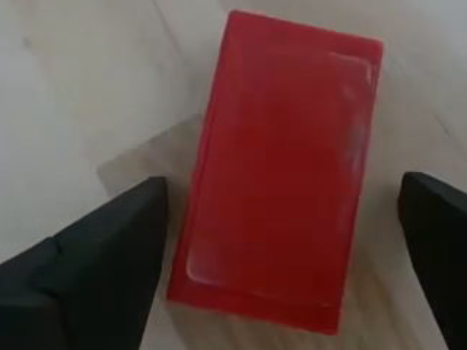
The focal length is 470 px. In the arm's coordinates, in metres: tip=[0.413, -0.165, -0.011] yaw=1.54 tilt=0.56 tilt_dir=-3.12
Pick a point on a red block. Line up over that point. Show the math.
Red block: at (279, 188)
Where the gripper would land: (289, 194)
Error right in the picture ~ -0.002 m
Error up in the picture ~ 0.001 m
Picture right, in the arm's axes = (cos(yaw), sin(yaw)) = (cos(1.54), sin(1.54)) = (0.031, 1.000)
Picture up, in the arm's axes = (-sin(yaw), cos(yaw)) = (-1.000, 0.031)
Move = error right * picture right + error up * picture up = -0.002 * (0.031, 1.000) + 0.001 * (-1.000, 0.031) = (-0.001, -0.002) m
New position = tip + move = (0.413, -0.165) + (-0.001, -0.002) = (0.412, -0.167) m
Length of the move = sqrt((-0.001)**2 + (-0.002)**2) = 0.002 m
Already lined up (within 0.02 m)? 0.002 < 0.02, so yes
